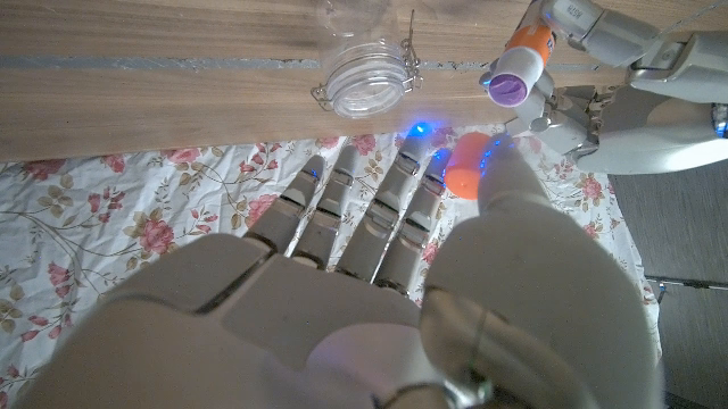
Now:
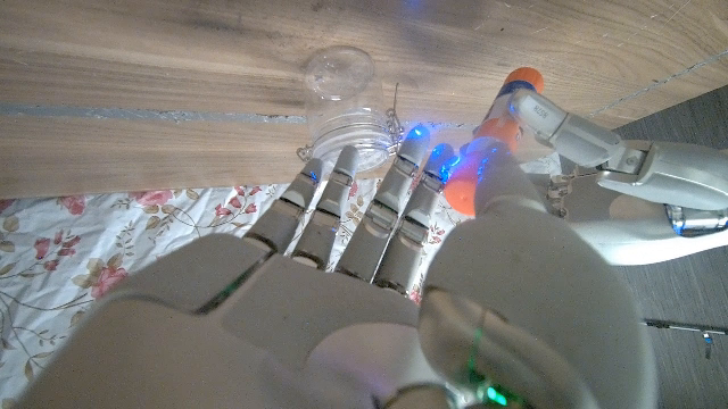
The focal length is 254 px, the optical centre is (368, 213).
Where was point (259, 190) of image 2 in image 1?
[280, 146]
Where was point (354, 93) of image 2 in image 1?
[367, 28]
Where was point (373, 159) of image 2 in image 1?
[389, 97]
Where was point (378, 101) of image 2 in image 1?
[393, 34]
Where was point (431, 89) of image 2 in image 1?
[451, 19]
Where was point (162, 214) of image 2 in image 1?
[192, 171]
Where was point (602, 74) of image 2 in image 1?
out of view
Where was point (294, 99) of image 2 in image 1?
[306, 39]
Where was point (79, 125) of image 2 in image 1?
[109, 78]
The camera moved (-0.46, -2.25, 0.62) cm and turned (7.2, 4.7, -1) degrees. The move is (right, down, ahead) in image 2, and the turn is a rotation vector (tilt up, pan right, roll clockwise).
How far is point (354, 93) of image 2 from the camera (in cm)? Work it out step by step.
In image 1: (367, 28)
Lens distortion: small, but non-square pixels can throw off triangulation
Depth ≈ 27.9 cm
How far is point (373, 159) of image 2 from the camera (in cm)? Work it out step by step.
In image 1: (389, 97)
Lens distortion: small, but non-square pixels can throw off triangulation
Depth ≈ 24.1 cm
